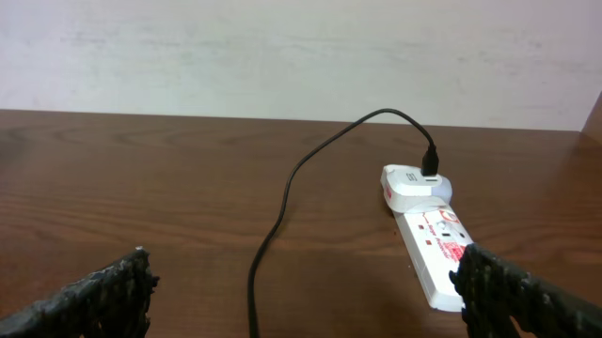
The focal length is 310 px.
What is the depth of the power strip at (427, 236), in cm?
32.1
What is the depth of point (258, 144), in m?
0.518
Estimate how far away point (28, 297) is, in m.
0.266
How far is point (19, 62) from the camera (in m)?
0.557
